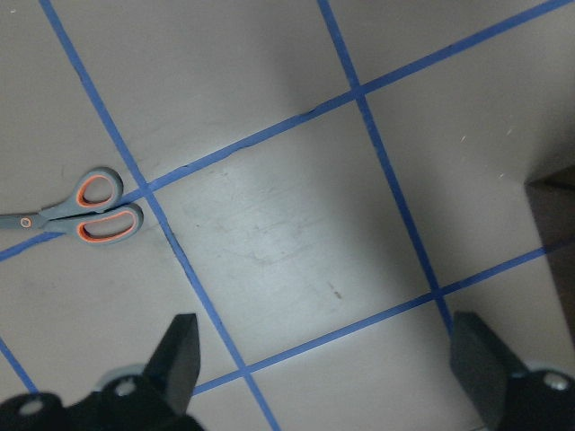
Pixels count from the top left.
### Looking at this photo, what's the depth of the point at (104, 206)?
0.43 m

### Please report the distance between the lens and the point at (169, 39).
0.40 m

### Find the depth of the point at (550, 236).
0.45 m

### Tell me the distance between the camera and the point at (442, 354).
0.49 m

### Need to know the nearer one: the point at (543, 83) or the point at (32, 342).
the point at (543, 83)

